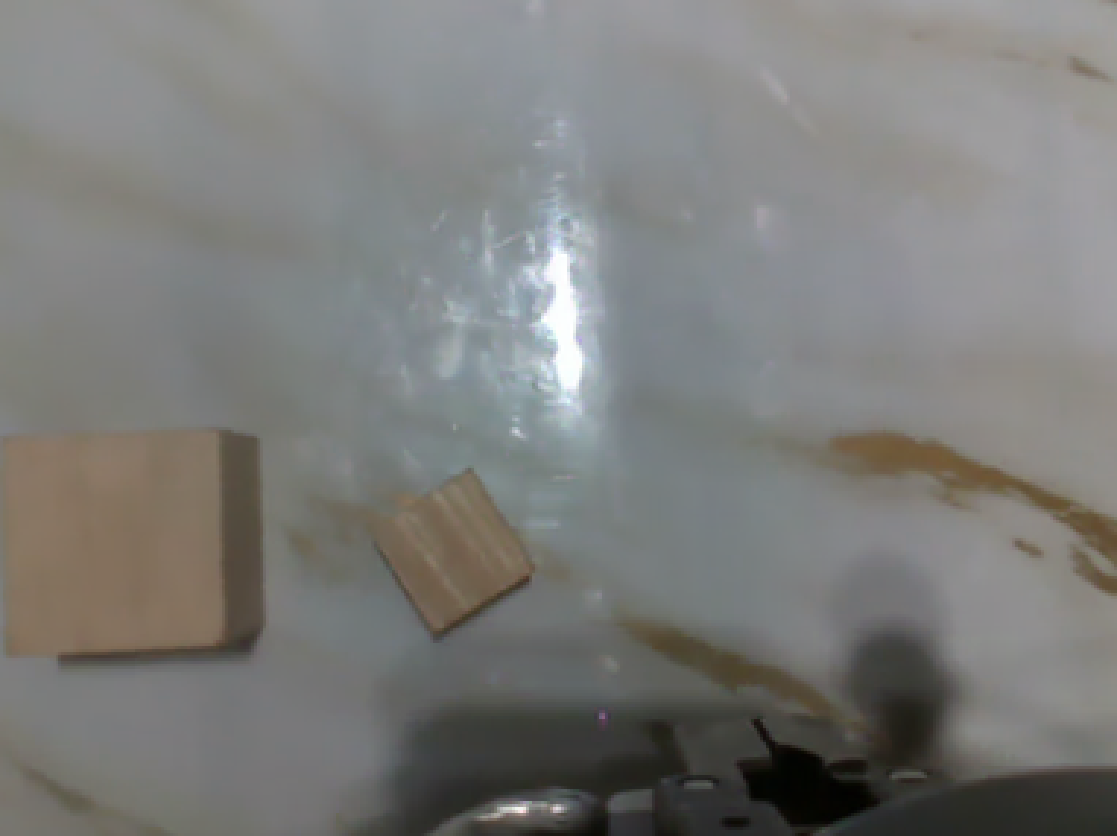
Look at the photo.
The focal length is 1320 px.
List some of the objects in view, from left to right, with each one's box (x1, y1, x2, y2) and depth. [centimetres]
small wooden block: [0, 430, 263, 655]; 29.9 cm
small wooden block: [371, 471, 532, 637]; 34.4 cm

